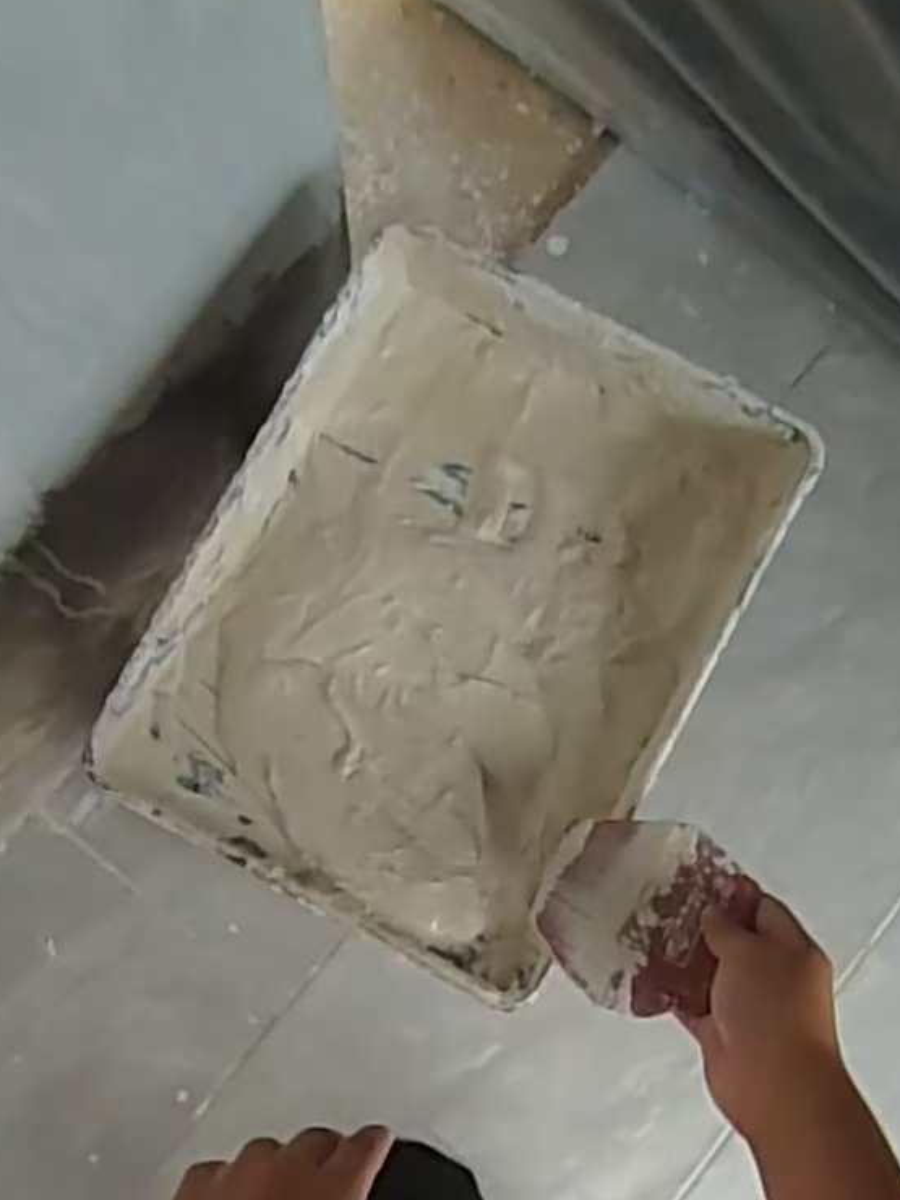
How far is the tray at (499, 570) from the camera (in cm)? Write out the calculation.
Endpoints: (607, 319), (293, 899)
True size ≈ 36.8 cm
Size in the image = √((607 − 293)² + (899 − 319)²) = 660 px
Focal length ≈ 1160 px
Distance from the camera = focal length × true size ÷ size in the image = 1160 × 36.8 ÷ 660 = 64.7 cm
